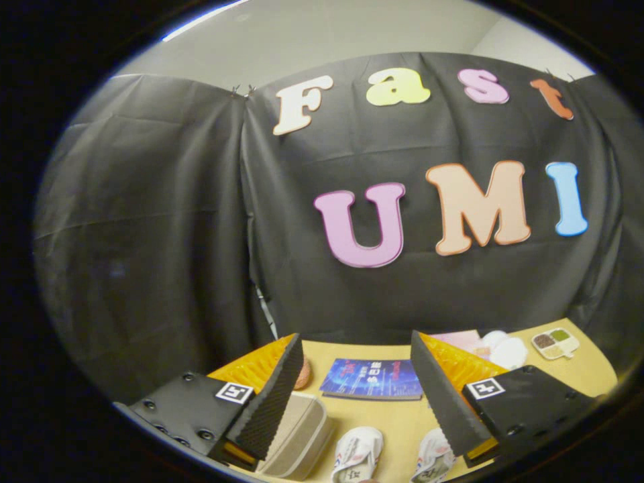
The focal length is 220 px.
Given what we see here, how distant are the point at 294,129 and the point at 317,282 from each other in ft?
2.291

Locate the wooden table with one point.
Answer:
(587, 376)

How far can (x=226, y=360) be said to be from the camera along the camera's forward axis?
0.659 metres

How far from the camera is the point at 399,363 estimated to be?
486 mm

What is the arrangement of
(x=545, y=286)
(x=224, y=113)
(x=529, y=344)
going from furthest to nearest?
1. (x=224, y=113)
2. (x=545, y=286)
3. (x=529, y=344)

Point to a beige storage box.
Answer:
(302, 433)

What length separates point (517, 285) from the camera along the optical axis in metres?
0.516

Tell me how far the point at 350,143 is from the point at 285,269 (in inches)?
23.07

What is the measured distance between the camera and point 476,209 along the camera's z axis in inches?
21.86

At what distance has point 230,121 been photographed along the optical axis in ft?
2.695

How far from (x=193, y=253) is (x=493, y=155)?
1071 millimetres

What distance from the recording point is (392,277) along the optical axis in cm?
69.8

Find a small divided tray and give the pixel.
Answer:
(555, 344)

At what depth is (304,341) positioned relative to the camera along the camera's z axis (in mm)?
756

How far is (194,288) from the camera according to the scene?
649mm

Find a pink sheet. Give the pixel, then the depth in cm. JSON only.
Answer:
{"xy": [459, 338], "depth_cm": 45.2}

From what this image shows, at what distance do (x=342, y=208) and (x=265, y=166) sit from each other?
385mm

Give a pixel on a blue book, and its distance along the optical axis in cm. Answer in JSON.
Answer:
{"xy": [372, 380], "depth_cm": 44.2}

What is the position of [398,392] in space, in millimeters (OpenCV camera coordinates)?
(158, 404, 370)

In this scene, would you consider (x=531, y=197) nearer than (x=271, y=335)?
Yes

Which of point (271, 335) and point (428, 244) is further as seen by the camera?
point (271, 335)

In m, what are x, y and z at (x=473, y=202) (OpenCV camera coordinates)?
(0.464, -0.149, 0.556)
